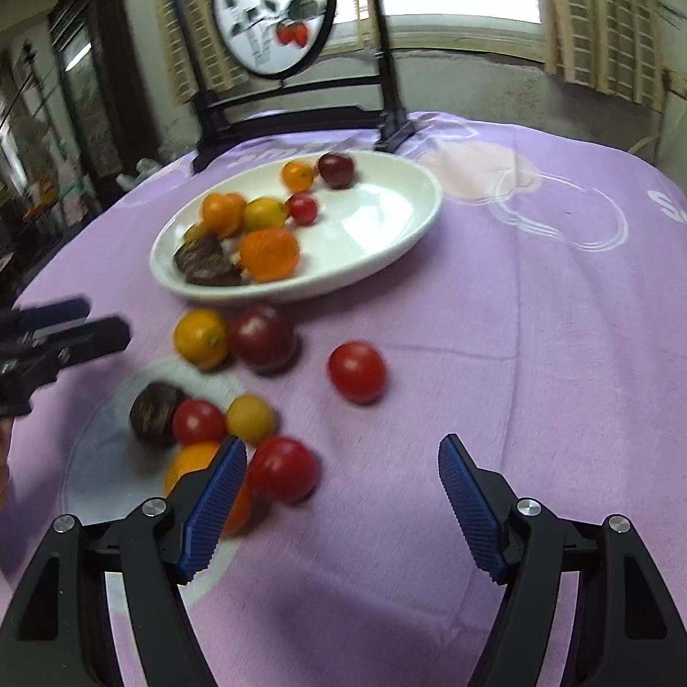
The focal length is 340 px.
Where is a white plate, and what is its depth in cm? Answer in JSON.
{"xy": [386, 220], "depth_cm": 27.4}
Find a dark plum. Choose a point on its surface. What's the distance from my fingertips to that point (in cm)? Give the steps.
Where the fingertips would meet: pixel (346, 446), depth ≈ 12.9 cm
Dark plum: pixel (262, 339), depth ≈ 17.9 cm
Forward = object depth - fingertip depth = 17.9 - 12.9 = 5.0 cm
Right of the fingertips ≈ -4.5 cm
Down from the fingertips ≈ -4.4 cm
Total distance = sqrt(forward^2 + right^2 + down^2) = sqrt(5.0^2 + (-4.5)^2 + (-4.4)^2) = 8.0 cm
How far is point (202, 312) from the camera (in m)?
0.195
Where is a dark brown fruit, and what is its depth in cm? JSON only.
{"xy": [155, 413], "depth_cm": 16.9}
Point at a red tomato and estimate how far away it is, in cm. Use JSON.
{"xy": [281, 468], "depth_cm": 13.7}
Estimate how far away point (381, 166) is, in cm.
31.4
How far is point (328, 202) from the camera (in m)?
0.314
